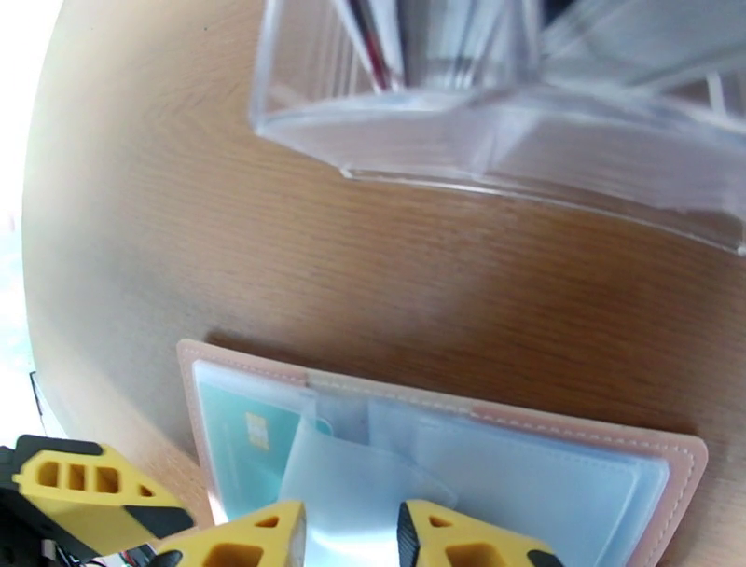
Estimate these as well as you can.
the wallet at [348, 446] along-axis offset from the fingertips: 1.2 centimetres
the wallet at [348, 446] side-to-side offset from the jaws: left: 0.7 centimetres
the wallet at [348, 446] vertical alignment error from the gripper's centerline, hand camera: up: 0.9 centimetres
